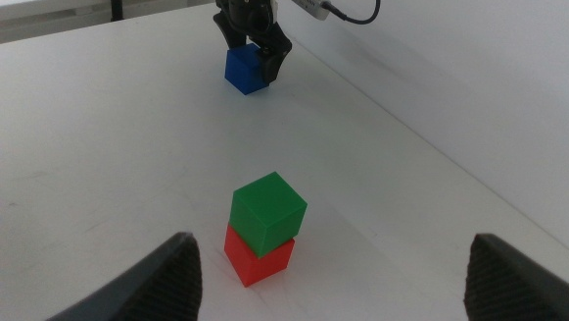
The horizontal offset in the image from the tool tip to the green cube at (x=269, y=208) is 48 mm left.
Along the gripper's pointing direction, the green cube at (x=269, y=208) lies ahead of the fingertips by 258 mm.
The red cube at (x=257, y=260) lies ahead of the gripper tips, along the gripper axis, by 268 mm.
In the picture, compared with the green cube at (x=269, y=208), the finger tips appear lower.
